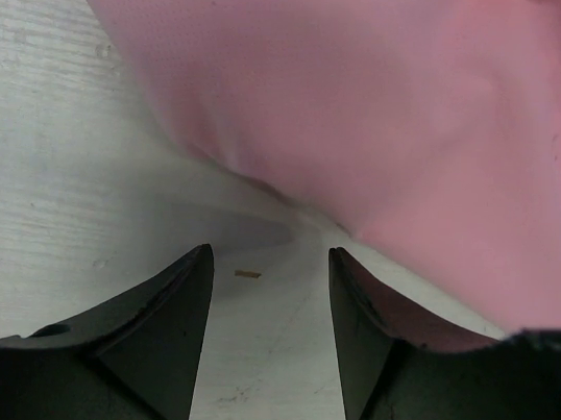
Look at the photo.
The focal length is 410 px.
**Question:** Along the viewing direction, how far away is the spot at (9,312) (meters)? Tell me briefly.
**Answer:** The camera is separated from the spot at (9,312) by 0.141 meters.

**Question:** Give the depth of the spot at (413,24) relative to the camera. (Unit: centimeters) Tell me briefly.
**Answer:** From where the picture was taken, the spot at (413,24) is about 14.2 centimeters away.

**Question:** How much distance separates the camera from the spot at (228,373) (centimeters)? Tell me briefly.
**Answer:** Measured from the camera, the spot at (228,373) is 17.1 centimeters away.

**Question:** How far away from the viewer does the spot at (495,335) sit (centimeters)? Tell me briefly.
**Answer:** Relative to the camera, the spot at (495,335) sits at a depth of 20.4 centimeters.

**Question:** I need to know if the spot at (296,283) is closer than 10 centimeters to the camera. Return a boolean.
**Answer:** false

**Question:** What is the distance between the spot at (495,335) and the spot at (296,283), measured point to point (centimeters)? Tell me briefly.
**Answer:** The estimated distance from the spot at (296,283) to the spot at (495,335) is 11.4 centimeters.

